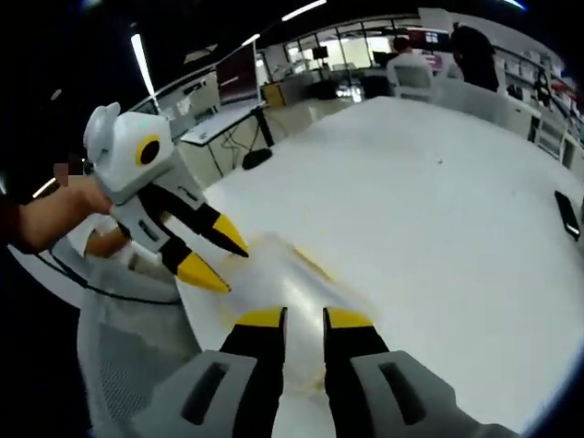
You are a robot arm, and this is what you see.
What depth does the camera see pixel (454,221) at? Round it. Write numbers in words.
twenty-four centimetres
From the camera, how far is pixel (152,297)? Round it. Write numbers in words.
twenty-five centimetres
If I'm looking through this camera, how far away is pixel (316,250)? Round it. Write numbers in words.
twenty-nine centimetres
How far away from the viewer does pixel (223,257) sit? Round it. Write numbers in words.
thirty-three centimetres
Is pixel (305,112) nearer to the point the photo was taken from than pixel (423,93)? Yes or no?
no
How far away from the viewer does pixel (425,306) sit? Round it. Write numbers in words.
eighteen centimetres
